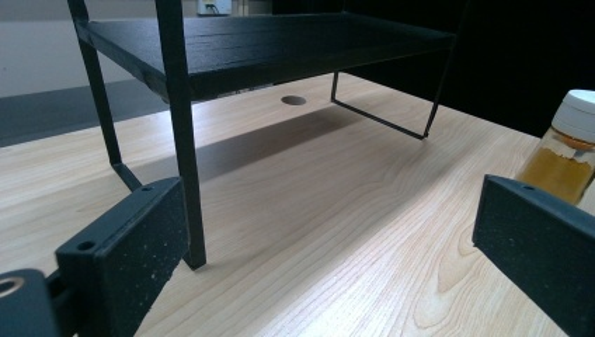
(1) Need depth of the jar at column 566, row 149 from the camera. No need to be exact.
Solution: Approx. 0.36 m.
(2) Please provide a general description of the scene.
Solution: A dark rack with thin legs stands on a pale wooden surface and casts a shadow beneath it. A clear container with yellowish-brown contents is at the right edge, and two dark gripper fingers are visible in the foreground.
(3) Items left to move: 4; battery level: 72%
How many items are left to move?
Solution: There are 4 items left to move.
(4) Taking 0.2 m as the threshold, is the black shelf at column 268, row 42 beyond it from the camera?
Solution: Yes.
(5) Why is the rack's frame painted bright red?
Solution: The rack's frame is not red; it is black.
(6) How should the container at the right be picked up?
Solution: It should be grasped gently around its sides and kept upright, so that its contents do not spill.
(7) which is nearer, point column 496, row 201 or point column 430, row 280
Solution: Point column 496, row 201.
